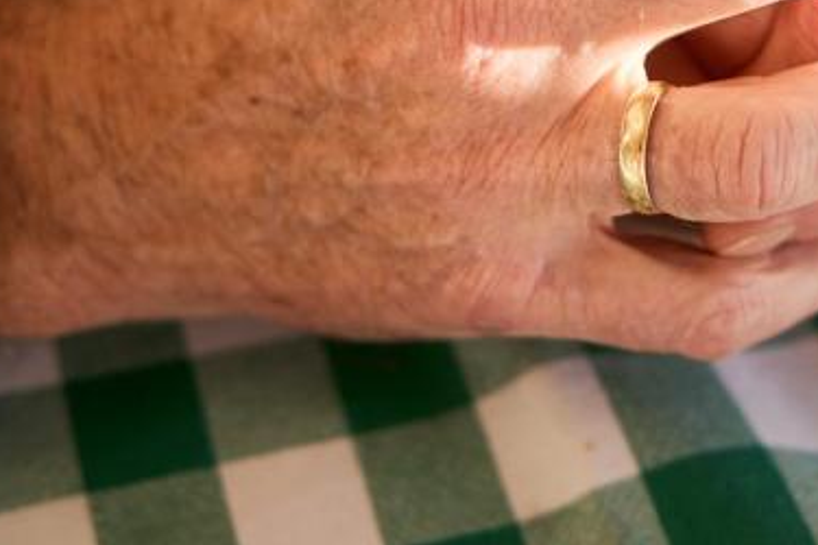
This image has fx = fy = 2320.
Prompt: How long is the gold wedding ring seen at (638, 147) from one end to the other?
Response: approx. 2.1cm

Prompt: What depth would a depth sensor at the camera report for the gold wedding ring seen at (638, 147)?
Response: approx. 39.7cm

